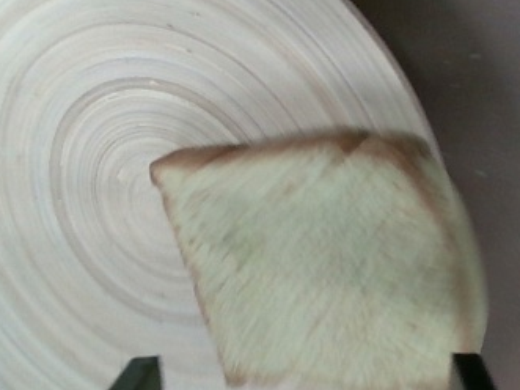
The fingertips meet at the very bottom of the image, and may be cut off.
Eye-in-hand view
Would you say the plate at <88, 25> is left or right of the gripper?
left
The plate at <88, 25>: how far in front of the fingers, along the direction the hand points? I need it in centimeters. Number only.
11.7
